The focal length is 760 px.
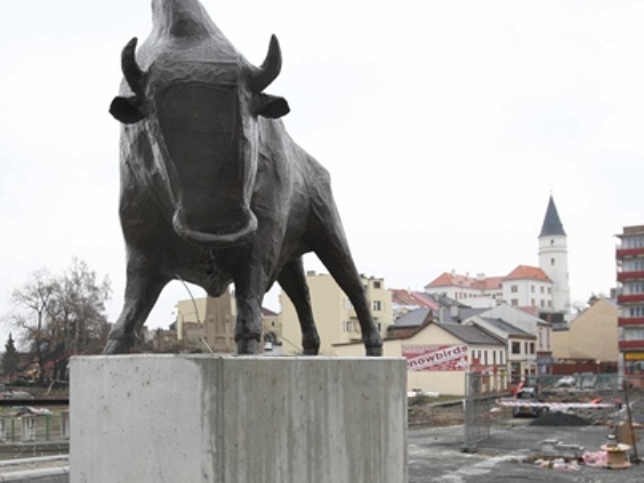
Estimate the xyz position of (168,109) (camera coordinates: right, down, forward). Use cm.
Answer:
(-48, -41, 239)

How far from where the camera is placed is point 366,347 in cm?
405

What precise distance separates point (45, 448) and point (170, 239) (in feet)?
55.9

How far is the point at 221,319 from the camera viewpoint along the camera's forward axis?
168 inches

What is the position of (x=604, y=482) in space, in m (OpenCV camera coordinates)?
(3.84, 3.27, 10.22)

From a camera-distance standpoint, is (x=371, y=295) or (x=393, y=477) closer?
(x=393, y=477)

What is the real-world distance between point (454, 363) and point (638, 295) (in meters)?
38.1

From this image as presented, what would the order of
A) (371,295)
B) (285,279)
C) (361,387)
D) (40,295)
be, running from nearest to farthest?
1. (361,387)
2. (285,279)
3. (40,295)
4. (371,295)

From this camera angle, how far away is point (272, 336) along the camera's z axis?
5629 mm

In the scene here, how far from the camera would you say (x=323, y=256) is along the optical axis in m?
3.90

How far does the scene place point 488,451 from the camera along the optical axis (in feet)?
47.1

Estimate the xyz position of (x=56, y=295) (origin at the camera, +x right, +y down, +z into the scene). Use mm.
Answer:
(-15269, 3086, 44230)

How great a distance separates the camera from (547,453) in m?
13.6

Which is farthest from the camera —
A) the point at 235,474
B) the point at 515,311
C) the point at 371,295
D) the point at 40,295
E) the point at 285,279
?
the point at 515,311

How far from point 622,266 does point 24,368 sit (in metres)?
43.3

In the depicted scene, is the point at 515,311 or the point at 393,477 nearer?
the point at 393,477

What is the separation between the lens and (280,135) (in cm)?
324

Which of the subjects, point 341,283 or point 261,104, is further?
point 341,283

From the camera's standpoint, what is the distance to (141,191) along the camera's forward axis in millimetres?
2910

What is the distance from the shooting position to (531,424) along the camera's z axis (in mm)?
21160

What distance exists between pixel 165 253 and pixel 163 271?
89 millimetres

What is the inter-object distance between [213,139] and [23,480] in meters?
7.52

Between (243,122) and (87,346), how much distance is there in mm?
39530
